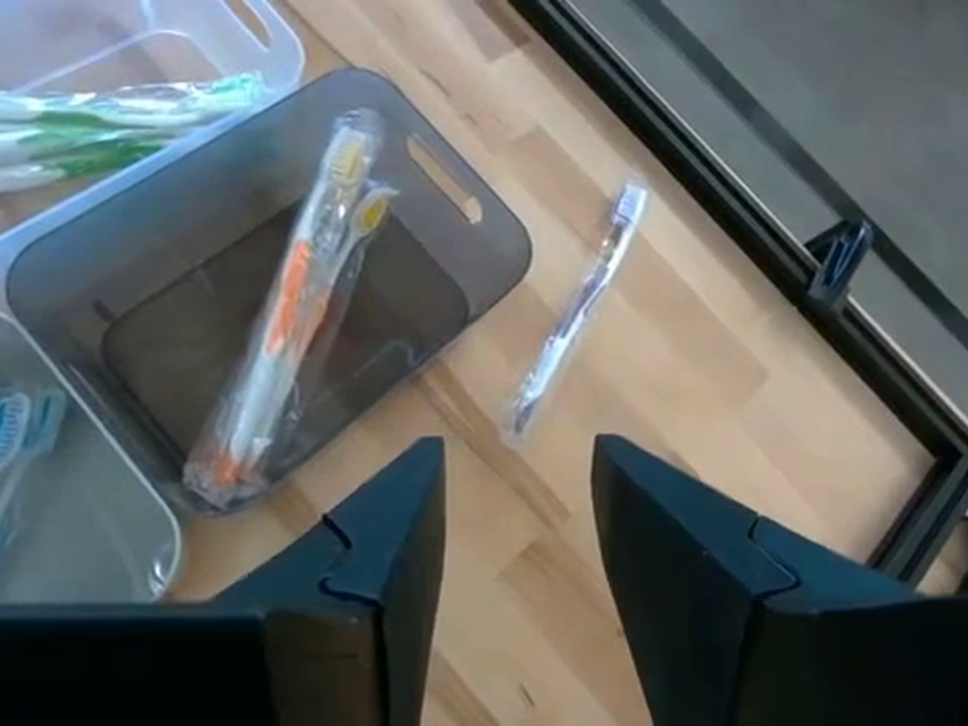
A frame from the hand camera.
Which side of the frame, left or right, would you cut away to lose the purple-and-white toothbrush near (575, 313) while keeping the orange toothbrush near (283, 321)?
(A) left
(B) right
(B)
With image x growing to the right, if the target is the orange toothbrush near (283, 321) and the gripper is at the purple-and-white toothbrush near (575, 313), is the error (target x minus gripper x) negative or positive?
(A) positive
(B) negative
(B)
